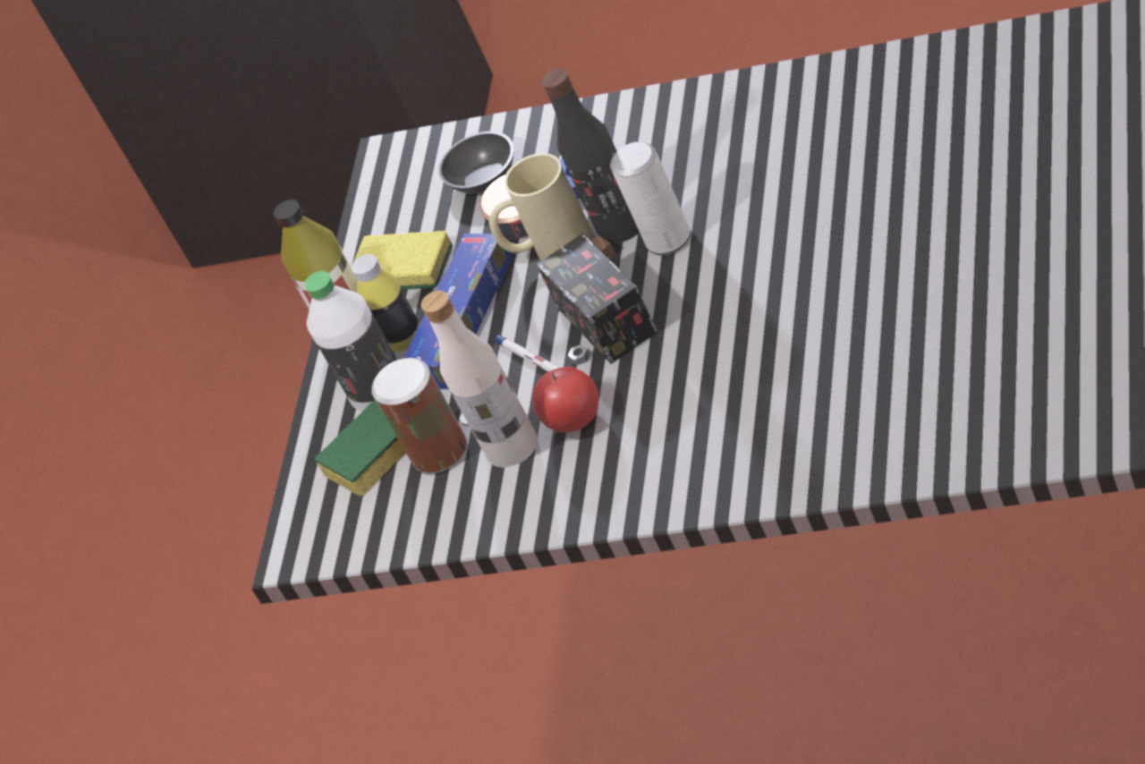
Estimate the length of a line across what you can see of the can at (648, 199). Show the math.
True size ≈ 5.2 cm
Edges: (630, 208), (672, 189)
Size in the image = sqrt((672 - 630)^2 + (208 - 189)^2) = 46 px
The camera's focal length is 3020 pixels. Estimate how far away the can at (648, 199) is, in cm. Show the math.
Depth = focal length * true size / size in the image = 3020 * 5.2 / 46 = 341.4 cm
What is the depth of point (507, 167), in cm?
356.0
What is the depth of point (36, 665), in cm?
456.1
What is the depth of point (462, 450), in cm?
328.4
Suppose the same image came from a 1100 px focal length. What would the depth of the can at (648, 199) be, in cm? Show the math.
Depth = focal length * true size / size in the image = 1100 * 5.2 / 46 = 124.3 cm
